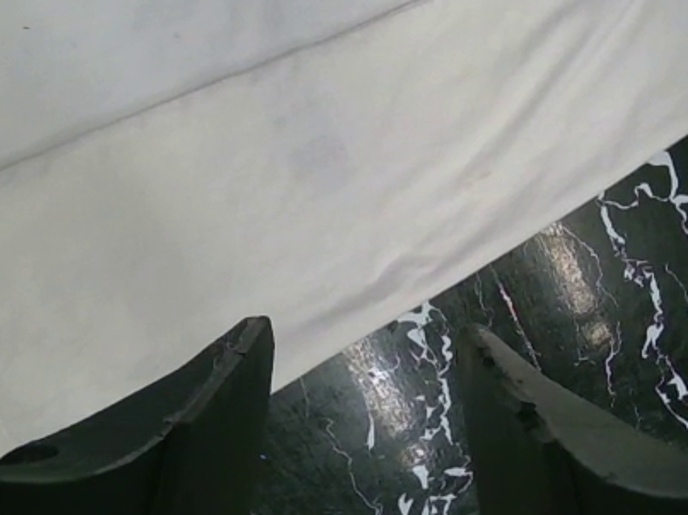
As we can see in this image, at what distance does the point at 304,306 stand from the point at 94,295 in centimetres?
9.7

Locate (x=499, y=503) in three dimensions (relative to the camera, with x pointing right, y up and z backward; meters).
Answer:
(0.026, -0.041, -0.109)

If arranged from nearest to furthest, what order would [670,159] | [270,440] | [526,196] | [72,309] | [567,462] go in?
[567,462], [72,309], [270,440], [526,196], [670,159]

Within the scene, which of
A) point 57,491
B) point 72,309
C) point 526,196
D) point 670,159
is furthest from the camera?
point 670,159

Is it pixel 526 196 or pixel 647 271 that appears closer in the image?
pixel 526 196

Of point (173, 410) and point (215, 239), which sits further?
point (215, 239)

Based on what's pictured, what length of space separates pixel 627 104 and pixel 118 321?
293 mm

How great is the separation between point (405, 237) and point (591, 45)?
150mm

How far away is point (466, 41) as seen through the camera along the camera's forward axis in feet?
1.114

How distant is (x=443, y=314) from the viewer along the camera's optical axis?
352 mm

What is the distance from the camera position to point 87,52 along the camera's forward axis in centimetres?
29.9

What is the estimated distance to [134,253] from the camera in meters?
0.309

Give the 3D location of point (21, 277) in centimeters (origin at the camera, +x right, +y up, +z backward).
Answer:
(-14.2, -0.9, -29.9)

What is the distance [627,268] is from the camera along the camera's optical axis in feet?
1.243

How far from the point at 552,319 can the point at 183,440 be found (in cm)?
31.6

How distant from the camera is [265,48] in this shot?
0.318 meters

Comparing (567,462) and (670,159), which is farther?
(670,159)

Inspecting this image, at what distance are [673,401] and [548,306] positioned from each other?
108mm

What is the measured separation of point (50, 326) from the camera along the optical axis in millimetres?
302

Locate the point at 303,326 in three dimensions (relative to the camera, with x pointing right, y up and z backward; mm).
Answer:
(-20, -34, -329)

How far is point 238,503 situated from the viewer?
0.118 m

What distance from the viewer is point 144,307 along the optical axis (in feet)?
1.022

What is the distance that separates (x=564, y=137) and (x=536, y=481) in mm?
305
